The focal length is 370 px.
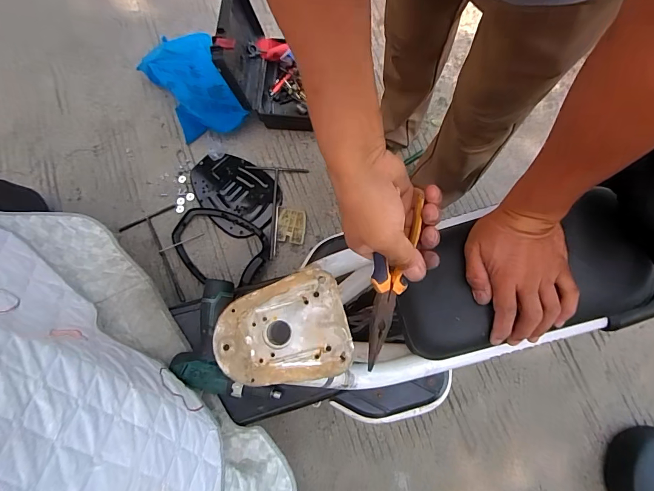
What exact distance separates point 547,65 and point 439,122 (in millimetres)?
716

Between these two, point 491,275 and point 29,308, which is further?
point 29,308

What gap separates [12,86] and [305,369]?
152.9cm

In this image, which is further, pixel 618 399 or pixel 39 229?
pixel 618 399

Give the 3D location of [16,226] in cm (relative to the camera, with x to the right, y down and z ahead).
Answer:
(-62.6, -3.7, 78.3)

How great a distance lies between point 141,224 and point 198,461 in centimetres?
78.9

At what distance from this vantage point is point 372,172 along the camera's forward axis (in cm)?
34.1

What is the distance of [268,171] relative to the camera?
46.94 inches

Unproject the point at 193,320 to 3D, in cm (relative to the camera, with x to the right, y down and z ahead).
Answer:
(-25.8, 14.7, 72.8)

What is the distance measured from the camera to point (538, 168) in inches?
14.85

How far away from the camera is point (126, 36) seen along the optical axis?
1349 mm

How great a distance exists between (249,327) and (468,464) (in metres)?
0.824

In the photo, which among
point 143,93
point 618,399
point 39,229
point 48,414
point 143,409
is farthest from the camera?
point 143,93

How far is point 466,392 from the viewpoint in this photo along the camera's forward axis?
975 millimetres

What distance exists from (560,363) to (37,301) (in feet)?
3.942

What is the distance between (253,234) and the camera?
3.749ft

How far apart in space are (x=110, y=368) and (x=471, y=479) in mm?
875

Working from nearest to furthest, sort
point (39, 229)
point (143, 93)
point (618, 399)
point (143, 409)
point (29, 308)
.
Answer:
point (143, 409) < point (29, 308) < point (39, 229) < point (618, 399) < point (143, 93)

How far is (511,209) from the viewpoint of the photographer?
1.404 ft

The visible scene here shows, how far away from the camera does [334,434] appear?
97.0cm

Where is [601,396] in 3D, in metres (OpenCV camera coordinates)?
(0.742, 0.406, 0.955)

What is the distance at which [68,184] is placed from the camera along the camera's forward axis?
1.192 meters

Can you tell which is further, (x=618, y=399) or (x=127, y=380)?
(x=618, y=399)
